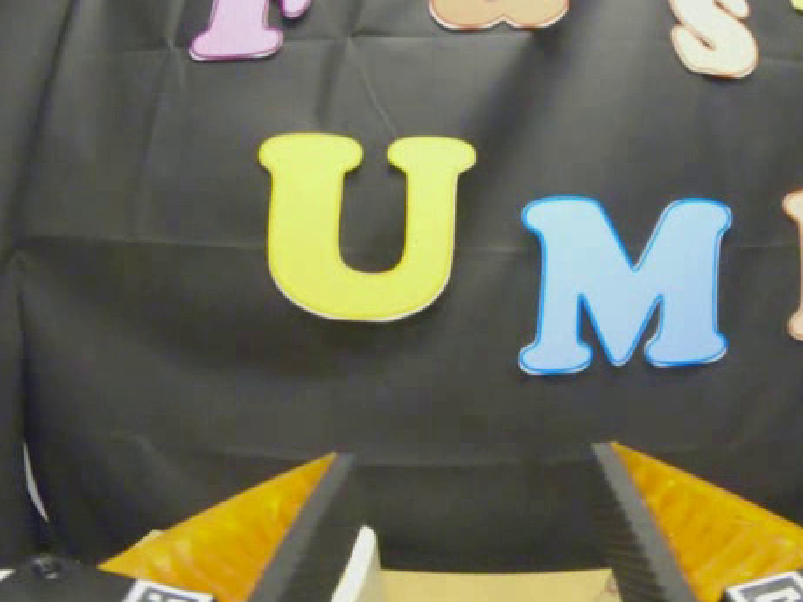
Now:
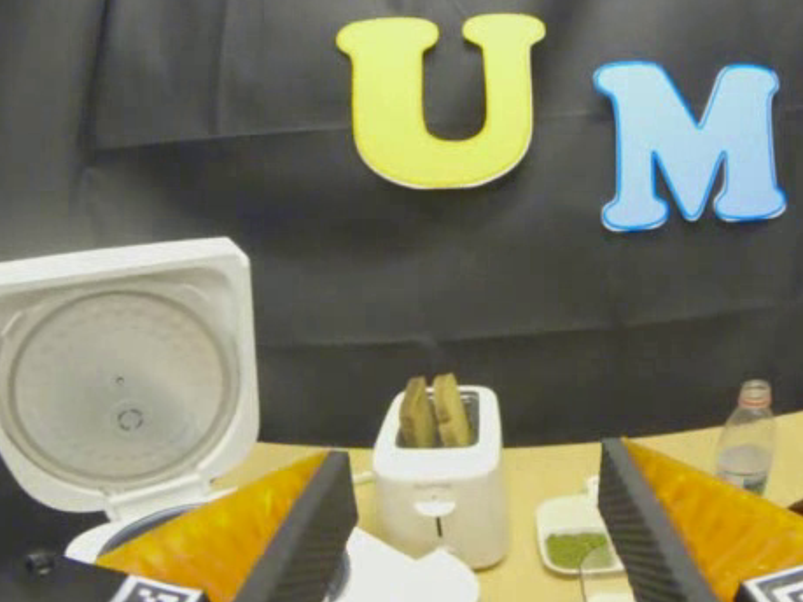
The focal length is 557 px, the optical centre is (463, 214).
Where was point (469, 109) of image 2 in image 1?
[388, 239]
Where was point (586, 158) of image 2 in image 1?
[510, 297]
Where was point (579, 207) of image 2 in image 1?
[498, 347]
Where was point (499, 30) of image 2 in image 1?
[427, 155]
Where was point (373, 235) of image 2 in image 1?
[286, 356]
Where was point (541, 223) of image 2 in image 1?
[457, 359]
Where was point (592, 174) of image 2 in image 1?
[513, 314]
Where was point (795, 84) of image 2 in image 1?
[750, 218]
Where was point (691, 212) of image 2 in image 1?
[618, 357]
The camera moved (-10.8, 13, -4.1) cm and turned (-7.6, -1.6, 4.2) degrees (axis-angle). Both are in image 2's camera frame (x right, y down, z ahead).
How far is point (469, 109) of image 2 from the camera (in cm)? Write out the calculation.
Match in image 1: (388, 239)
Lens distortion: too large to triangulate
Estimated depth ≈ 93.2 cm
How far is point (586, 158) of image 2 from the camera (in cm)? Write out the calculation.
Match in image 1: (510, 297)
Lens distortion: too large to triangulate
Estimated depth ≈ 92.3 cm
